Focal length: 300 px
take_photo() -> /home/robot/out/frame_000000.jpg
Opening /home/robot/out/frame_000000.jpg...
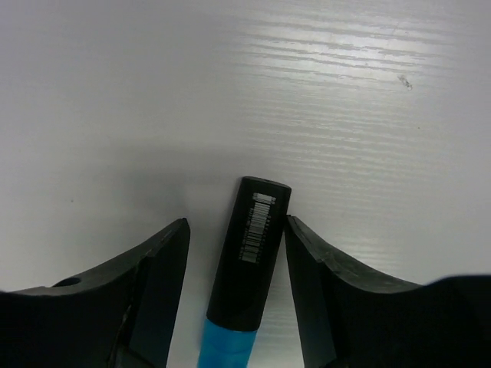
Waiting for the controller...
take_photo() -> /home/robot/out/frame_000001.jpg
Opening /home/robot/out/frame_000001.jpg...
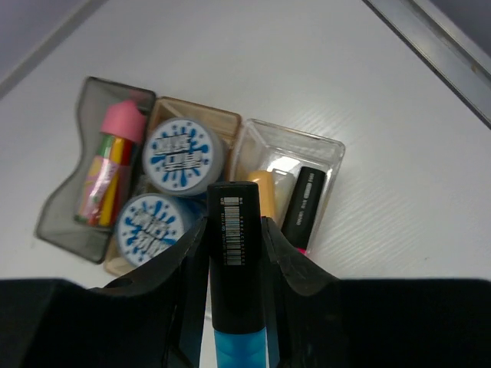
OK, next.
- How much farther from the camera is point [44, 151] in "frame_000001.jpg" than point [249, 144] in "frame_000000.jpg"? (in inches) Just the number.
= 8.9
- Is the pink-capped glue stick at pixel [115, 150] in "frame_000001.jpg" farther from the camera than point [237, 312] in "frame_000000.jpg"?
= Yes
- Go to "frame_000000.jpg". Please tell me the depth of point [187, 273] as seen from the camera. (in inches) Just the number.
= 6.2
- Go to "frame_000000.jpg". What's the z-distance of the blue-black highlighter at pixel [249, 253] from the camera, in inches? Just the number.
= 5.4
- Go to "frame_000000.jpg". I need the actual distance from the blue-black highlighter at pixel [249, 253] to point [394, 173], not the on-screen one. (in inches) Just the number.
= 3.1
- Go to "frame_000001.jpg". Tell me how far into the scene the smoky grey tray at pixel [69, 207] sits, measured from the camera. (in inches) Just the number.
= 11.4
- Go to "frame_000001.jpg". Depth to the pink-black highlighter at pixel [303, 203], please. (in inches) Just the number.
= 10.6
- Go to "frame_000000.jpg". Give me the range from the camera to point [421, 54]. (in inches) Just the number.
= 5.1
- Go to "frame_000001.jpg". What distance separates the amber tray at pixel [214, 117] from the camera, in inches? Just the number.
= 9.7
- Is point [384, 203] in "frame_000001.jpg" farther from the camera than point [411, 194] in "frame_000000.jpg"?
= Yes
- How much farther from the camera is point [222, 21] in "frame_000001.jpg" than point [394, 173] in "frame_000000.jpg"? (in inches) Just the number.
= 7.4
